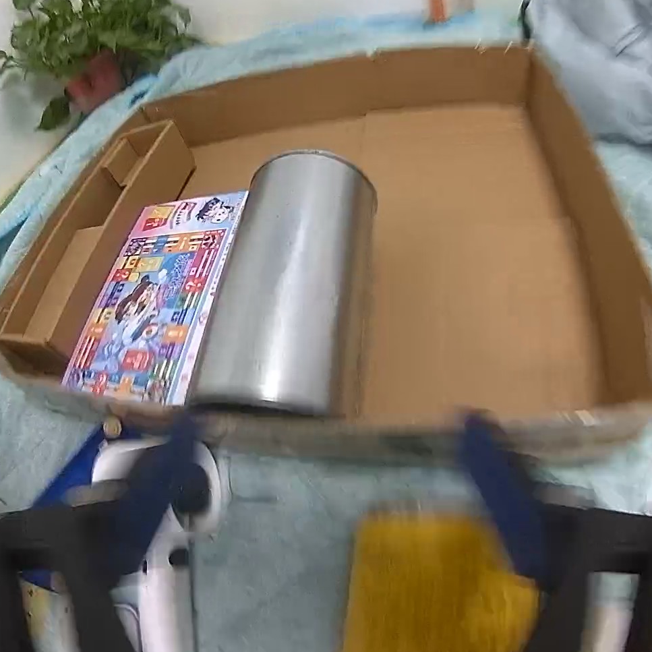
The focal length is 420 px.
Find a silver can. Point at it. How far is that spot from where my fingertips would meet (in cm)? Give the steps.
Where the fingertips would meet: at (332, 412), depth ≈ 12.9 cm
Silver can: at (281, 346), depth ≈ 17.4 cm
Ahead = object depth - fingertip depth = 17.4 - 12.9 = 4.5 cm
Right of the fingertips ≈ -2.1 cm
Down from the fingertips ≈ -1.6 cm
Straight-line distance = sqrt(ahead^2 + right^2 + down^2) = sqrt(4.5^2 + (-2.1)^2 + (-1.6)^2) = 5.2 cm
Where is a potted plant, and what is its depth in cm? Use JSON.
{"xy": [97, 33], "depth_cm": 57.6}
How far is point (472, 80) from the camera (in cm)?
36.1
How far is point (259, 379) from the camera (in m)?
0.165
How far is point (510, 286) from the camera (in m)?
0.248
